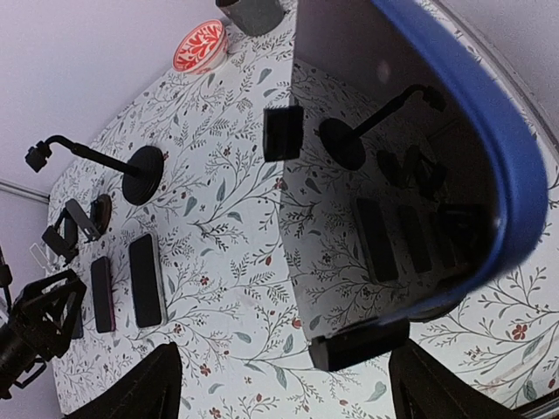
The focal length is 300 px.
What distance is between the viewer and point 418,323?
249mm

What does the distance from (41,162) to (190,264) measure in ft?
0.859

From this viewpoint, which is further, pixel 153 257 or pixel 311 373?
pixel 153 257

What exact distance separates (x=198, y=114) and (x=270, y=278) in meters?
0.301

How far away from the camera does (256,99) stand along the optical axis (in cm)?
41.6

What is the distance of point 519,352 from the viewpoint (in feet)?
0.630

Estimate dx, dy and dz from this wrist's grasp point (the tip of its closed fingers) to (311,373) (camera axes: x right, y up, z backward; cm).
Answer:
(3.1, -12.4, -19.1)

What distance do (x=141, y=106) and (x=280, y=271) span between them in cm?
50.1

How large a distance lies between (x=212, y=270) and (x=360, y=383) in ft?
0.753

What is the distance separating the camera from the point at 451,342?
0.228 meters

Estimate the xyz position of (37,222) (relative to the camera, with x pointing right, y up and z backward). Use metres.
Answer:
(-0.821, -0.048, -0.774)

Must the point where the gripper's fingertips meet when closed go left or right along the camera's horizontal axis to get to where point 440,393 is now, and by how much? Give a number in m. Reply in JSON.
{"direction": "right", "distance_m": 0.039}

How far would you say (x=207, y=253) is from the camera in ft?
1.277

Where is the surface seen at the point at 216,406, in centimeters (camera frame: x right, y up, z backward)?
(-8.5, -26.2, -32.6)

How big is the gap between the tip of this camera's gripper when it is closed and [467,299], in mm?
224

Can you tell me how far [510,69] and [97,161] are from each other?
59.8 centimetres

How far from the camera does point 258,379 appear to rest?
1.020ft

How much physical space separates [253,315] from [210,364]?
9.9cm

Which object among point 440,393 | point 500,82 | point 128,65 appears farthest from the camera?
point 128,65

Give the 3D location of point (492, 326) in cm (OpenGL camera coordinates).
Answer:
(19.6, -11.0, -21.3)

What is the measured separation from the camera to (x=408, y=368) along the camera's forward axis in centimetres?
7.7

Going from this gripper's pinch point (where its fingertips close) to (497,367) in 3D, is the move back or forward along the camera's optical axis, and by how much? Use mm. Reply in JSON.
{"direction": "forward", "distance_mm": 105}

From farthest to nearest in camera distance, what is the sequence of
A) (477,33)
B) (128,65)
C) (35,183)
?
(35,183), (128,65), (477,33)

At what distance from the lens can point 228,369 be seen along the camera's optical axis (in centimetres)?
33.2

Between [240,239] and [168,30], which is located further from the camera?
[168,30]

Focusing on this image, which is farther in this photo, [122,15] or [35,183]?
[35,183]

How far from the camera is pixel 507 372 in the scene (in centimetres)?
19.2
